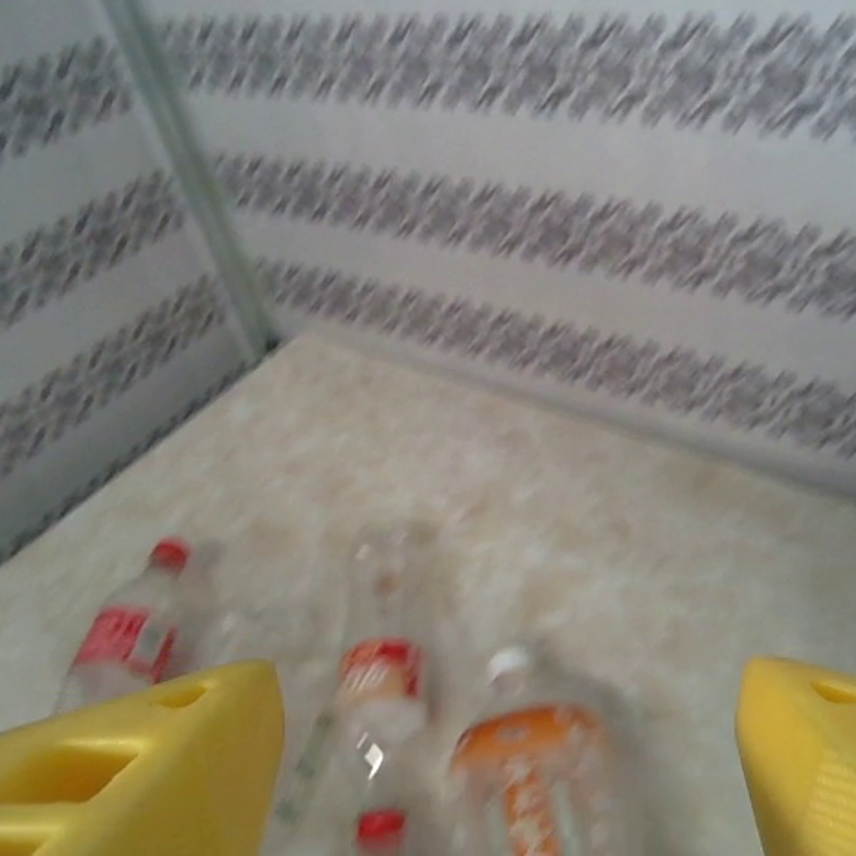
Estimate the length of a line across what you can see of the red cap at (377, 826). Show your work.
True size ≈ 2.8 cm
Edge pixels: (358, 829), (405, 824)
Size in pixels = √((405 - 358)² + (829 - 824)²) = 47 px
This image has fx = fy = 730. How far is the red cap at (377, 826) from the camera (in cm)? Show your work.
Depth = focal length × true size / size in pixels = 730 × 2.8 / 47 = 43.5 cm
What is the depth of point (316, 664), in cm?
57.0
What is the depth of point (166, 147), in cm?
78.7
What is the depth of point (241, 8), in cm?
65.5
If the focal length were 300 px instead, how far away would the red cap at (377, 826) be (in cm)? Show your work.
Depth = focal length × true size / size in pixels = 300 × 2.8 / 47 = 17.9 cm
